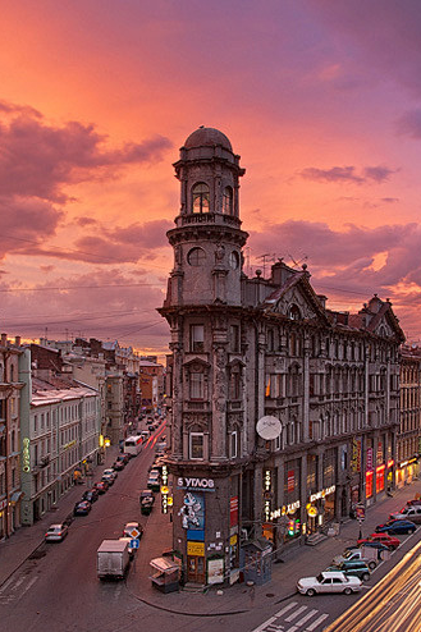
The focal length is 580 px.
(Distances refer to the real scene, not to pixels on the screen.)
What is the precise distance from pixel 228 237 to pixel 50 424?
37.0 meters

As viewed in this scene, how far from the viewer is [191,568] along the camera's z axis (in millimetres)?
41205

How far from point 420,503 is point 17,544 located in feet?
138

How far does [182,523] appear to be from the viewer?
41580 millimetres

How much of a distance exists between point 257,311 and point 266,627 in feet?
72.0

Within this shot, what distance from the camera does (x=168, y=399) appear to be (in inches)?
1785

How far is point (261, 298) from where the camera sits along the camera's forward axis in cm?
4797

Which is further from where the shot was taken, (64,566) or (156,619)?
(64,566)

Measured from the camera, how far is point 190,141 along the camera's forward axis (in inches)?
1785

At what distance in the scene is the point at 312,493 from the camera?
182 ft

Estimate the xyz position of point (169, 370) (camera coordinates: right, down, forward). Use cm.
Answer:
(-334, 457, 4790)

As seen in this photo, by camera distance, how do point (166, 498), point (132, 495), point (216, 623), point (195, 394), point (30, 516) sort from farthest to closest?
point (132, 495)
point (30, 516)
point (166, 498)
point (195, 394)
point (216, 623)

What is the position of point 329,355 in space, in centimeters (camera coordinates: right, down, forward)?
(1226, 409, 5912)

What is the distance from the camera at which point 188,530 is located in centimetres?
4124

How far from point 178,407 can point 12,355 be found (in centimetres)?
2078

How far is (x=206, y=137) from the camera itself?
147 feet

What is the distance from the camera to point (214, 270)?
4322 centimetres

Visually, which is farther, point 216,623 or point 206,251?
point 206,251

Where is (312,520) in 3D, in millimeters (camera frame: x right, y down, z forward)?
(9947, 19836, 55149)

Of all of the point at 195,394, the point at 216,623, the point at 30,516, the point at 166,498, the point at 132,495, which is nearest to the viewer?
the point at 216,623

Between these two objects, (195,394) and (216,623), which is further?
(195,394)

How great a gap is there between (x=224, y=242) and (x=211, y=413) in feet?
42.0

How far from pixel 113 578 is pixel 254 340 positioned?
2098 centimetres
